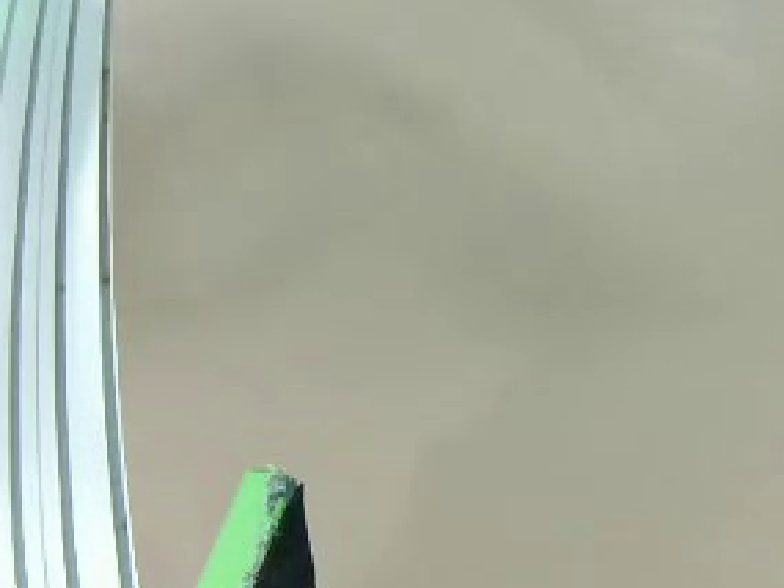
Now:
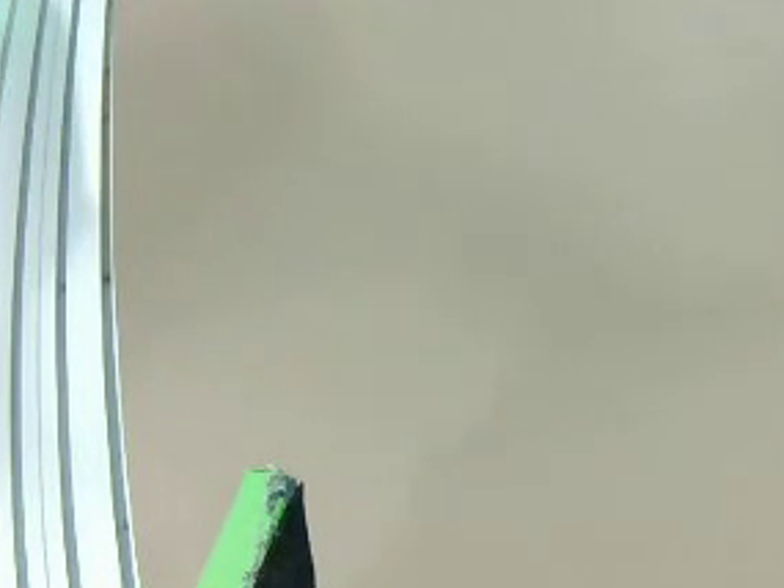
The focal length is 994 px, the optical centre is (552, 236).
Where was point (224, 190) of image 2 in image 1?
[223, 190]
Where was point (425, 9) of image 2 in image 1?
[423, 10]
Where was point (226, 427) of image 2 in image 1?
[226, 426]
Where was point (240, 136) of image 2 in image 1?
[239, 135]
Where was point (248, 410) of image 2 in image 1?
[247, 409]
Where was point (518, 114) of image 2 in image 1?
[516, 114]
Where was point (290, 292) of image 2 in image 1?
[289, 291]
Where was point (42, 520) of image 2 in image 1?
[41, 520]
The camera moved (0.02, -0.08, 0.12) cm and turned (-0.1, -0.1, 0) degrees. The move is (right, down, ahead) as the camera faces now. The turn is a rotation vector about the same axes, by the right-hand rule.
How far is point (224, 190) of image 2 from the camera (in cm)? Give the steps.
In image 1: (223, 190)
Lens distortion: too large to triangulate
Estimated depth ~ 42.7 cm
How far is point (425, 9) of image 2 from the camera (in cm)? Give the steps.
In image 1: (423, 10)
Lens distortion: small
With the camera's turn undone = (423, 10) rotated by (0.1, 0.1, 0) degrees = (425, 8)
Shift in y = 8 - 9 = -1 px, too small to triangulate
Estimated depth ~ 51.2 cm
